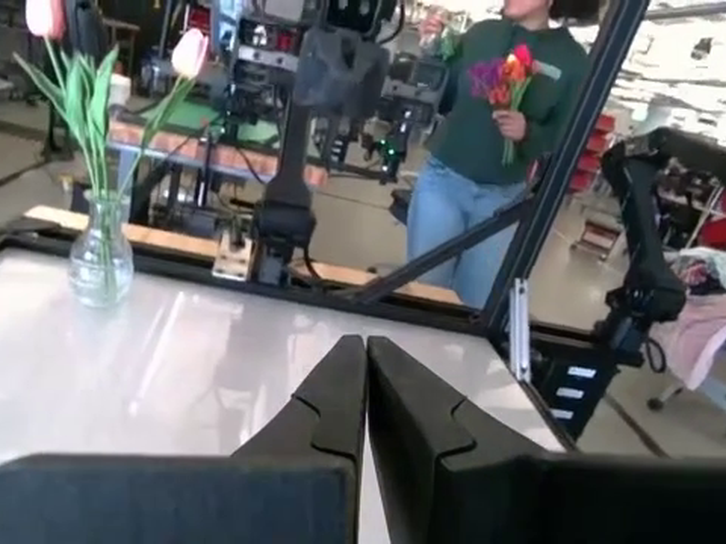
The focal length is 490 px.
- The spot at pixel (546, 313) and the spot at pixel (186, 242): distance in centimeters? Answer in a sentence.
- In the real scene, the spot at pixel (546, 313) and the spot at pixel (186, 242) are separated by 310 cm, point to point.
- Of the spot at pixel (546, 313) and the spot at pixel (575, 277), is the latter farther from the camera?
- yes
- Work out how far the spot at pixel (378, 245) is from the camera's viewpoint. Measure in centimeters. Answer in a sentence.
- The distance between the lens and the spot at pixel (378, 245) is 356 cm.
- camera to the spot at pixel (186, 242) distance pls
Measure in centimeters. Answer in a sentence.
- The distance between the lens and the spot at pixel (186, 242) is 82 cm.
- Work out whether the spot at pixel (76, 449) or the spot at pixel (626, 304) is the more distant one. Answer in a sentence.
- Seen from the camera, of the spot at pixel (76, 449) and the spot at pixel (626, 304) the further one is the spot at pixel (626, 304).
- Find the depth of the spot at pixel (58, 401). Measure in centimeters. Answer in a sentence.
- The depth of the spot at pixel (58, 401) is 42 cm.
